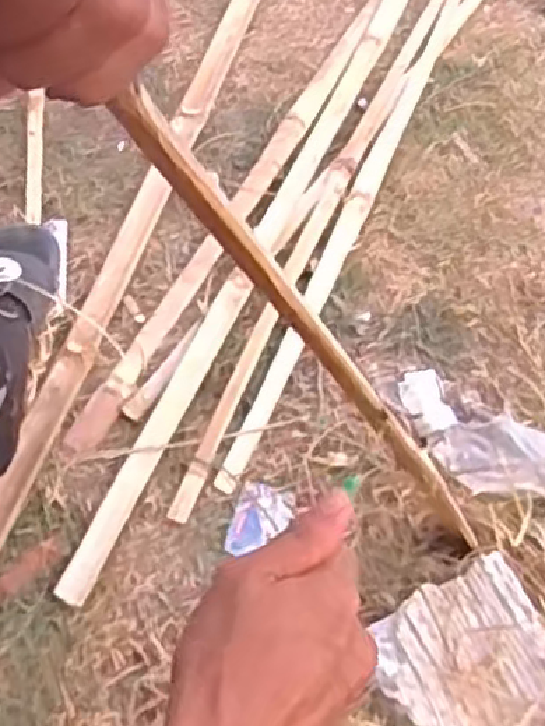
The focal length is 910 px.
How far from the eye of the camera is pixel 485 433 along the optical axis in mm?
804

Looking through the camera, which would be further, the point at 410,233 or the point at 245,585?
the point at 410,233

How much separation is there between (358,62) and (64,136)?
13.87 inches

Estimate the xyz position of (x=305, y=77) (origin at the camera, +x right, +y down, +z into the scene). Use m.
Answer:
(0.040, -0.329, 1.010)

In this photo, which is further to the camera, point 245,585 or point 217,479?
point 217,479

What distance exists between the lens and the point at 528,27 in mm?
1084

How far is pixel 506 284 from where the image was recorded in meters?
0.890

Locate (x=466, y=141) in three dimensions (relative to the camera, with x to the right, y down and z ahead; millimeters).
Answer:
(212, -241, 972)

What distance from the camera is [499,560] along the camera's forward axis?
0.704m

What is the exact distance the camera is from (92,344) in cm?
82.2

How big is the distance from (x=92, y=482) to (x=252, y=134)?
42.5 cm

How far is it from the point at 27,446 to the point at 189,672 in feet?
1.408

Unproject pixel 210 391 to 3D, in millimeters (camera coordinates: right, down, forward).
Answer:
(-55, 22, 817)

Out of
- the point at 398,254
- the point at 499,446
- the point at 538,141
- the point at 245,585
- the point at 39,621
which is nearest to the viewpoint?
the point at 245,585

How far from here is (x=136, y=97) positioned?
8.56 inches

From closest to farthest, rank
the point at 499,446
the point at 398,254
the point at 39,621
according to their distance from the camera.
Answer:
the point at 39,621 → the point at 499,446 → the point at 398,254

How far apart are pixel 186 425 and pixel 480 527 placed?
0.801ft

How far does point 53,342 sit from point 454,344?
0.366 meters

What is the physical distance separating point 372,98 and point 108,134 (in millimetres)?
302

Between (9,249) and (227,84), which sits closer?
(9,249)

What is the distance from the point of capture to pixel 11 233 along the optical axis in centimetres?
86.0

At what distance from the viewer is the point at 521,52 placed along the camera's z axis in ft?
3.477

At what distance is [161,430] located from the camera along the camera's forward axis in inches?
30.69
